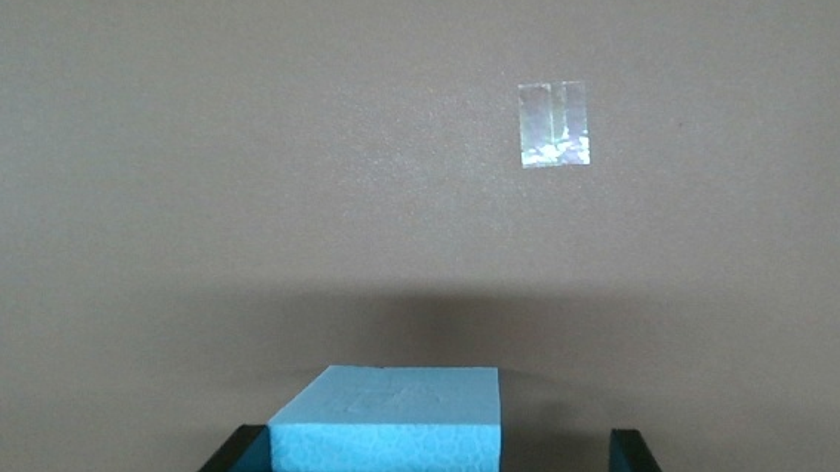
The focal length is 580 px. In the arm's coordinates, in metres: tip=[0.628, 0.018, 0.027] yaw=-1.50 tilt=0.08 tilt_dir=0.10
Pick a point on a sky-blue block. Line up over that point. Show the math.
Sky-blue block: at (387, 453)
Where the gripper would land: (442, 440)
Offset right in the picture ≈ -0.013 m
Offset up in the picture ≈ 0.003 m
Picture right, in the arm's axes = (cos(yaw), sin(yaw)) = (cos(-1.50), sin(-1.50)) = (0.071, -0.997)
Picture up, in the arm's axes = (-sin(yaw), cos(yaw)) = (0.997, 0.071)
Move = offset right × picture right + offset up × picture up = -0.013 × (0.071, -0.997) + 0.003 × (0.997, 0.071) = (0.002, 0.013) m
Goal = tip + move = (0.628, 0.018) + (0.002, 0.013) = (0.630, 0.031) m
Distance to move = √(0.002² + 0.013²) = 0.013 m
Lined up before moving (within 0.02 m)? 0.013 < 0.02, so yes
